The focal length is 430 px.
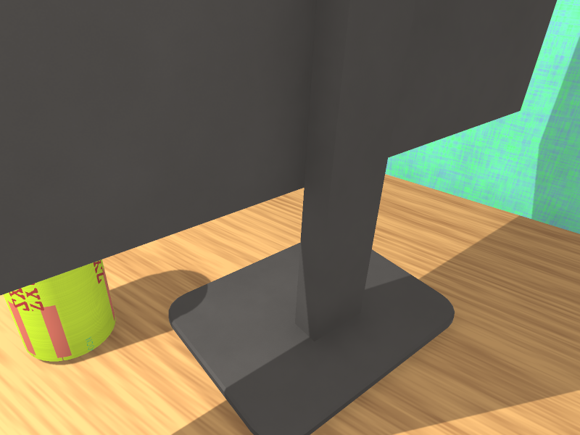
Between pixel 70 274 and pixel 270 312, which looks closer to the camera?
pixel 70 274

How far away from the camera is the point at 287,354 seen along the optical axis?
34.2 cm

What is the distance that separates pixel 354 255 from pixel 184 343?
15.7 cm

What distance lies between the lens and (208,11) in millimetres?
204

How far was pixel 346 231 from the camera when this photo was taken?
31.3 centimetres

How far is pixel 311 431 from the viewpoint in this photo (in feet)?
0.965

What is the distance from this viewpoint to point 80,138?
19.2 centimetres

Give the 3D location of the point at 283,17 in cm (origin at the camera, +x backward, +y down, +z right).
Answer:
(-23.1, -10.7, -0.3)

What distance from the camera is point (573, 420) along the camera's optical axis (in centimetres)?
31.5

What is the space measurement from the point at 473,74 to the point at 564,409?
0.277 meters

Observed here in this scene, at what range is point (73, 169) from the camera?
196 millimetres

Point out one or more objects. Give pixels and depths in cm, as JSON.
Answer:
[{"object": "monitor", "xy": [239, 134], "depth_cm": 24.7}]

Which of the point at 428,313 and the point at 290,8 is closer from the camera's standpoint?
the point at 290,8

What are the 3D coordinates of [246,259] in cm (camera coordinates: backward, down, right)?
(-45.8, 4.5, -4.6)

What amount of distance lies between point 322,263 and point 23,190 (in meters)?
0.192

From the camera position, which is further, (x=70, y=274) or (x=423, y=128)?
(x=423, y=128)

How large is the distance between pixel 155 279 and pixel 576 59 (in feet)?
1.696

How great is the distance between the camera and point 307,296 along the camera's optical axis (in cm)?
34.1
